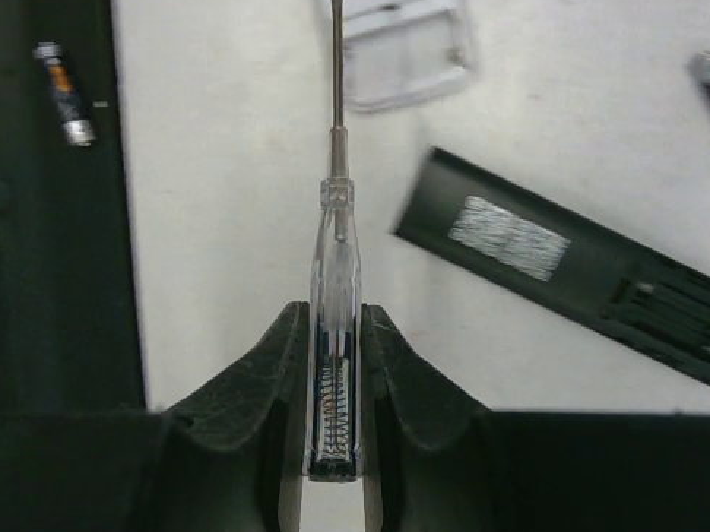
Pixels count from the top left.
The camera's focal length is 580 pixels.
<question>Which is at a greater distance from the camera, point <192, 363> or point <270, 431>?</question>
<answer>Point <192, 363></answer>
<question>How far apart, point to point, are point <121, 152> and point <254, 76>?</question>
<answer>Around 0.070 m</answer>
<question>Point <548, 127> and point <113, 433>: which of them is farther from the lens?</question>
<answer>Point <548, 127></answer>
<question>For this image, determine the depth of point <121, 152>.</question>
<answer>Around 0.252 m</answer>
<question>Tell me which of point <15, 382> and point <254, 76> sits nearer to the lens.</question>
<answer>Point <254, 76></answer>
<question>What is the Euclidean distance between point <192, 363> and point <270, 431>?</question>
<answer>Around 0.213 m</answer>
